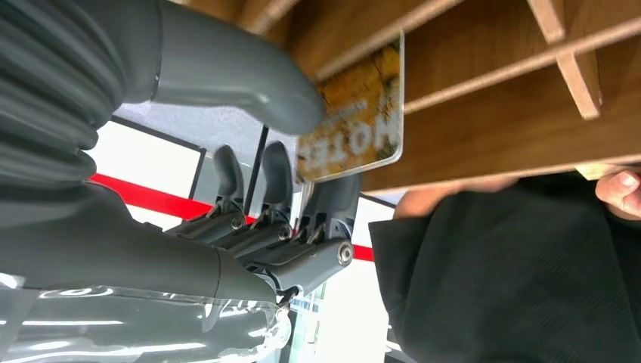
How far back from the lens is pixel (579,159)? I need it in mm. about 77 mm
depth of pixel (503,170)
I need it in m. about 0.090 m
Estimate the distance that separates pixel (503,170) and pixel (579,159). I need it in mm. about 17 mm
